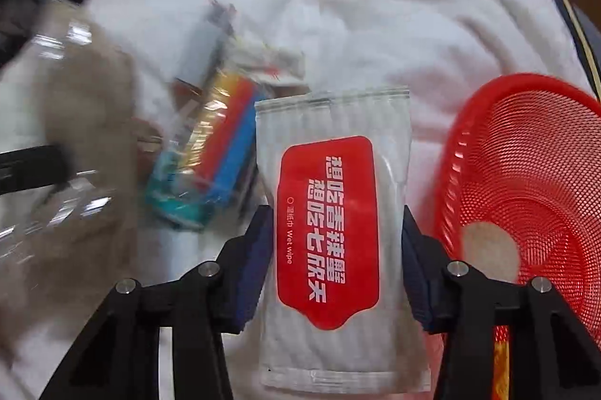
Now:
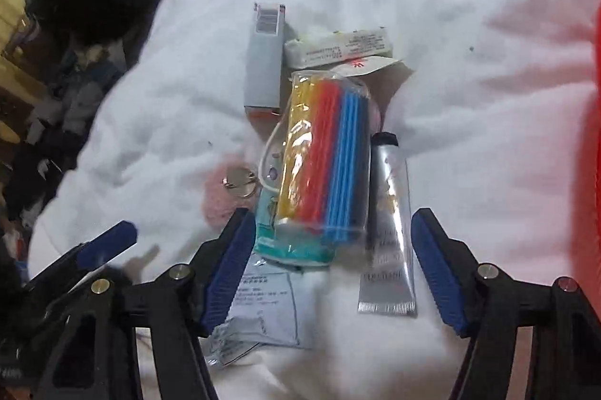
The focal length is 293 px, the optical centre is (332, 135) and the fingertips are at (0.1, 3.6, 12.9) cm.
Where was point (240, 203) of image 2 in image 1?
[143, 156]
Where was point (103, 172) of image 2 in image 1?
[26, 92]
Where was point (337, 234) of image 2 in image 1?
[220, 196]
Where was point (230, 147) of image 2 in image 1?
[148, 108]
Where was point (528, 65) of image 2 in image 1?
[409, 119]
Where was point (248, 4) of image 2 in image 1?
out of view
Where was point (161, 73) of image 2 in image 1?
[103, 24]
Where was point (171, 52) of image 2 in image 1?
[118, 8]
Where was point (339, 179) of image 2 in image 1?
[233, 154]
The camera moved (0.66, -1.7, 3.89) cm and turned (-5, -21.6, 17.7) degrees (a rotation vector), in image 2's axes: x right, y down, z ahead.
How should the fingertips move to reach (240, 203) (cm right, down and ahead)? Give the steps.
Same point in image 1: (143, 156)
Lens distortion: too large to triangulate
Depth: about 19.5 cm
Right of the camera: about -6.5 cm
Down from the camera: about 4.7 cm
From the fingertips = (right, down, depth) - fingertips = (-6.5, 4.7, 19.5) - (0.1, 3.6, 12.9) = (-6.6, 1.1, 6.6) cm
Between the fingers? no
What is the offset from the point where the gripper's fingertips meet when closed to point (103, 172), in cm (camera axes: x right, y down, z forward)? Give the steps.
Same point in image 1: (26, 92)
Lens distortion: too large to triangulate
Depth: about 22.2 cm
Right of the camera: about -22.7 cm
Down from the camera: about 3.7 cm
From the fingertips = (right, down, depth) - fingertips = (-22.7, 3.7, 22.2) - (0.1, 3.6, 12.9) = (-22.8, 0.1, 9.3) cm
Between the fingers? no
